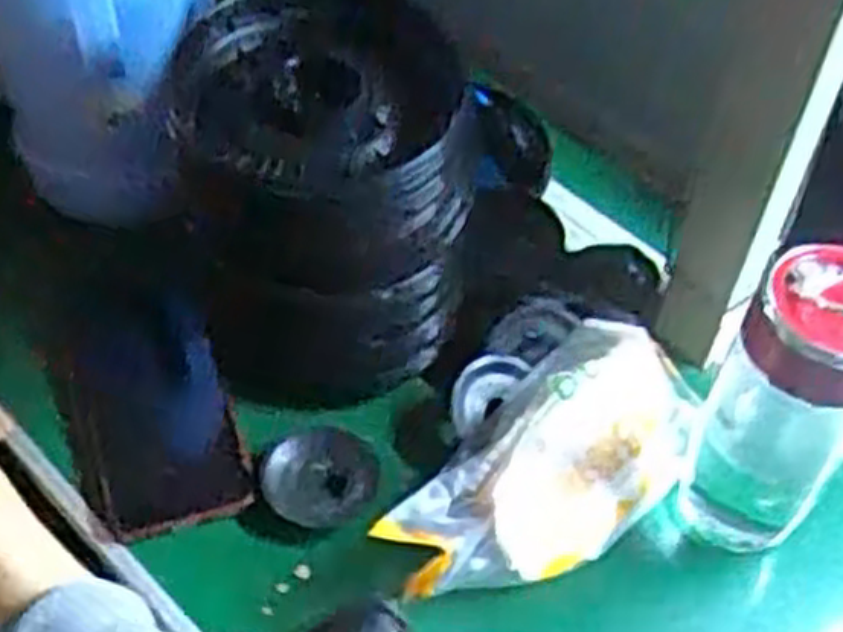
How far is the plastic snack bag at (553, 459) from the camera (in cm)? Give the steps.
Opposite edges: (404, 598), (660, 345)
Physical span ≈ 18.6 cm
Apparent span = √((660 - 404)² + (598 - 345)²) = 360 px
Focal length ≈ 1150 px
Distance from the camera = focal length × physical span / apparent span = 1150 × 18.6 / 360 = 59.4 cm
